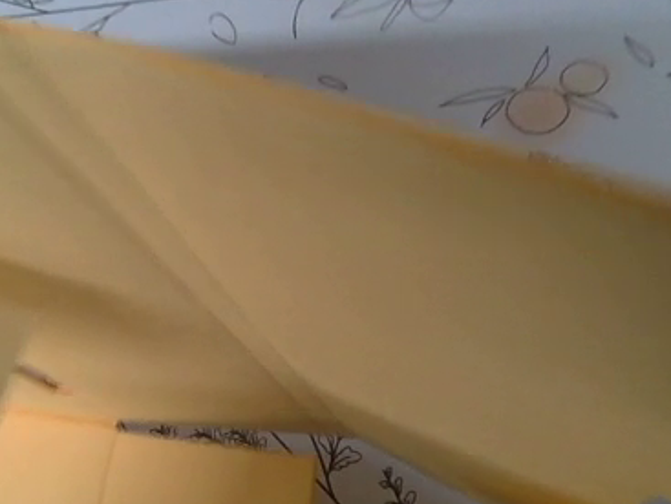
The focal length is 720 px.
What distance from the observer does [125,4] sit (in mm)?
180

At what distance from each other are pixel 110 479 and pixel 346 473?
1.75 inches

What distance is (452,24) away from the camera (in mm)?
159

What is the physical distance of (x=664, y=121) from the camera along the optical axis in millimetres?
142

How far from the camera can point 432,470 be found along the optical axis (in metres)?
0.12

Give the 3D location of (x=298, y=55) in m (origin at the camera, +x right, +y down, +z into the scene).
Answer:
(-0.009, -0.044, 0.163)

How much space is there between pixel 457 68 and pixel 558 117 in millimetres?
23

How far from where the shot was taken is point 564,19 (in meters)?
0.15

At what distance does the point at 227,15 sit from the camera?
172 millimetres

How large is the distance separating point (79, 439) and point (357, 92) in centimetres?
9.2

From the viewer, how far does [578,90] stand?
14.8 cm

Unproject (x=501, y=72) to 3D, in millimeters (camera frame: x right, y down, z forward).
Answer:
(34, -37, 152)

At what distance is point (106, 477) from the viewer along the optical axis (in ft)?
0.43

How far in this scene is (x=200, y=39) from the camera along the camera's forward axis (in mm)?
171

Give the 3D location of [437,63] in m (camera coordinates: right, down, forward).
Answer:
(0.021, -0.040, 0.156)
